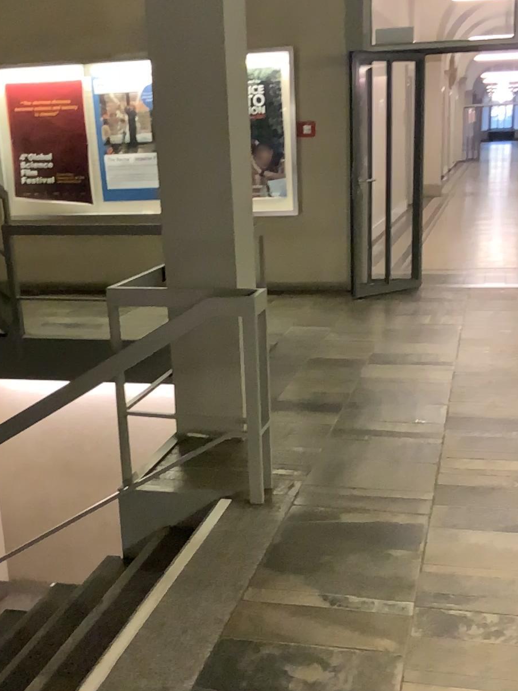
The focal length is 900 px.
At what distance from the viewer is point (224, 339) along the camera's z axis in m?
4.51

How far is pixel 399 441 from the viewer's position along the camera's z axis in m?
4.50

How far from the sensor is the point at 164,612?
9.75 feet

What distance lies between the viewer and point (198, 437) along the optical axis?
436 cm

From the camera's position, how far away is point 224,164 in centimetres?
440

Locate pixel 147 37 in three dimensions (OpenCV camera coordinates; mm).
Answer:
(-524, -1447, 4354)

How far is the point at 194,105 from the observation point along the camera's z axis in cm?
435

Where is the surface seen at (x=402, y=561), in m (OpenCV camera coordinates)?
(0.53, 0.79, 3.27)

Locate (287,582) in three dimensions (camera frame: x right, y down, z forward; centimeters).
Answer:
(10, 83, 315)

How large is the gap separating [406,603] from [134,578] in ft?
3.78

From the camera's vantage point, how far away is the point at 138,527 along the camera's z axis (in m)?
4.00

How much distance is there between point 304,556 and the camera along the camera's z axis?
3.34 meters

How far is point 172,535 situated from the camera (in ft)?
12.9
